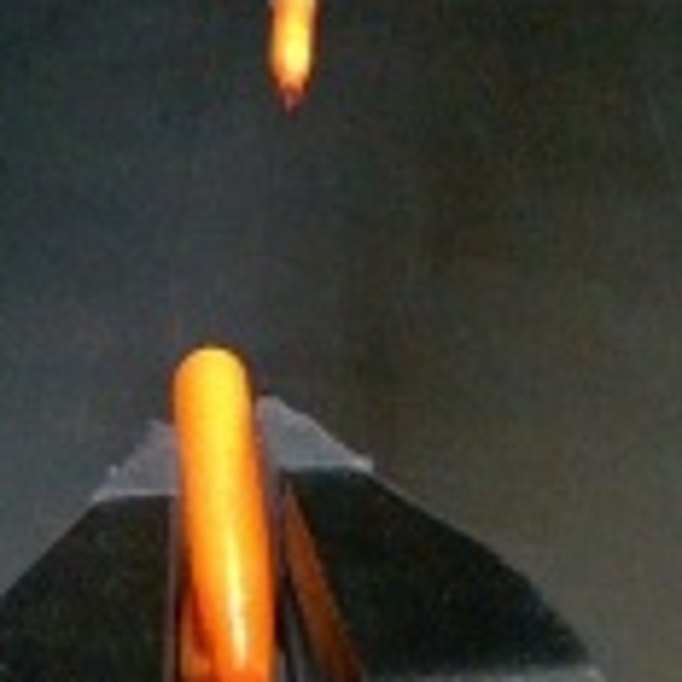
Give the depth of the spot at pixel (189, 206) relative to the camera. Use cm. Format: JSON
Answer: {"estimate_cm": 46.6}
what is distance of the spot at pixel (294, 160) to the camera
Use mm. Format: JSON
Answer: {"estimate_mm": 502}
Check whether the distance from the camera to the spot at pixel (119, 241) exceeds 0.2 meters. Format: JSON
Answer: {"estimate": true}
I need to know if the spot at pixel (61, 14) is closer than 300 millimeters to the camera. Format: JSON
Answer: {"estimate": false}
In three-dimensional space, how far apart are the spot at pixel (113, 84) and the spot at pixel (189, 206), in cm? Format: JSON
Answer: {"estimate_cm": 8.9}
